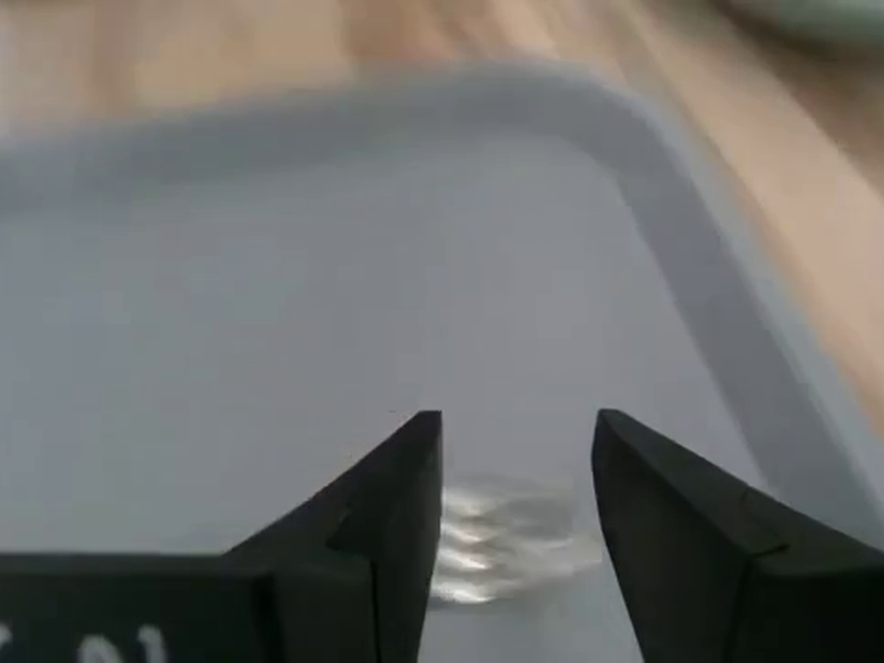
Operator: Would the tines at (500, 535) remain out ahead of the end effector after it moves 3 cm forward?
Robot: Yes
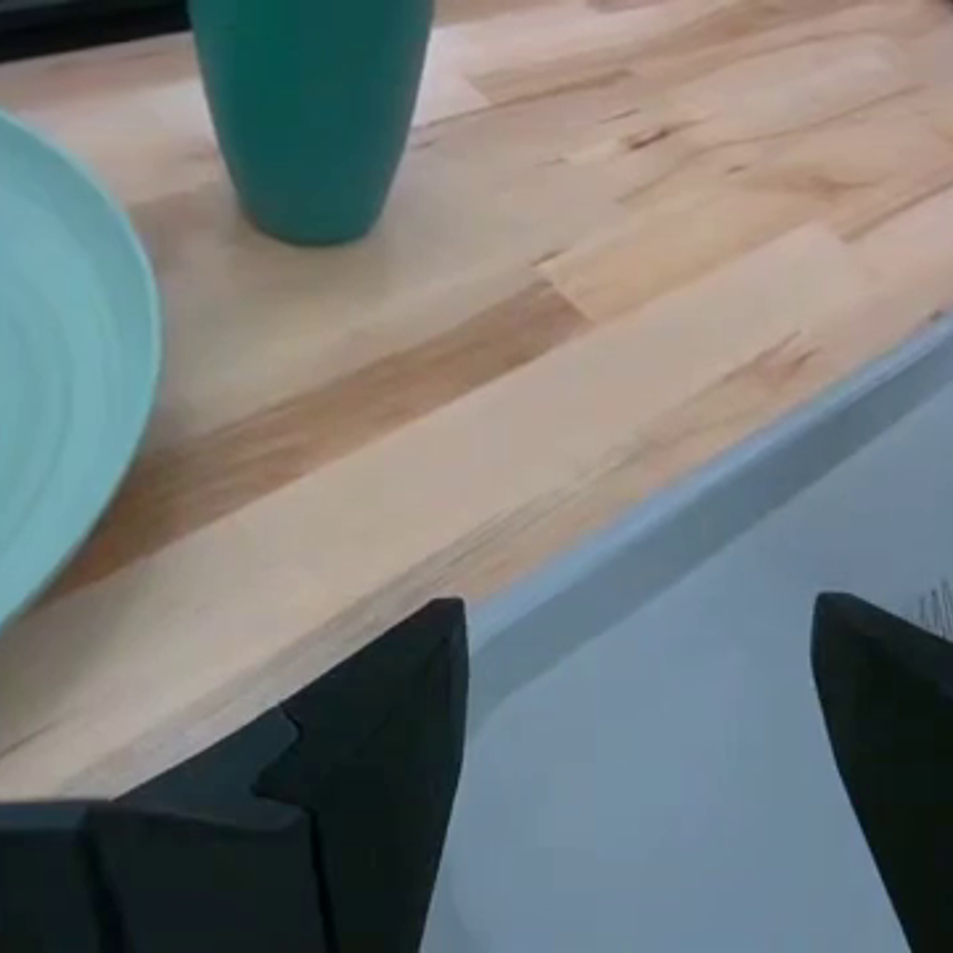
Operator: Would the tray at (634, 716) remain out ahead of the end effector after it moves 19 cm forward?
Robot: No
